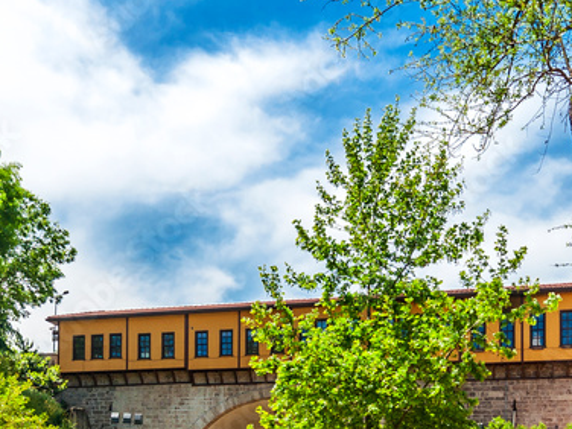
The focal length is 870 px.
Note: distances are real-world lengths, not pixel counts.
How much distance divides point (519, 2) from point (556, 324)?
98.9 feet

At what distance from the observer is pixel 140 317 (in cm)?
4083

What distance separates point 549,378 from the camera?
35901 mm

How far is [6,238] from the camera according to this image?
26052mm

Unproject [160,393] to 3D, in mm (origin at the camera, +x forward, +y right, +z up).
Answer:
(40142, -5884, -8373)

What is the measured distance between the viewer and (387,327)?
59.8 feet

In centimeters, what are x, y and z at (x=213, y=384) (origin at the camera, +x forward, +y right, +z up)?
(3983, -336, -787)

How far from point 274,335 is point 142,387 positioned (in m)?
22.5

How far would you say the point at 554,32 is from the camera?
8206mm

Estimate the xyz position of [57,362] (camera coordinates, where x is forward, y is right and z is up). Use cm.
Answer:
(4082, -1091, -707)

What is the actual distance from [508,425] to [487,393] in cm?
595

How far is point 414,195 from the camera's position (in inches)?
775

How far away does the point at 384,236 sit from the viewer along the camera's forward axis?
64.5 feet

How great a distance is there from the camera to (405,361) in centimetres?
1776

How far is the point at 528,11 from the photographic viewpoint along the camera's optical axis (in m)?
8.24

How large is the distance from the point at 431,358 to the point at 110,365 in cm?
2590

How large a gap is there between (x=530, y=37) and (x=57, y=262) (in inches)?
950
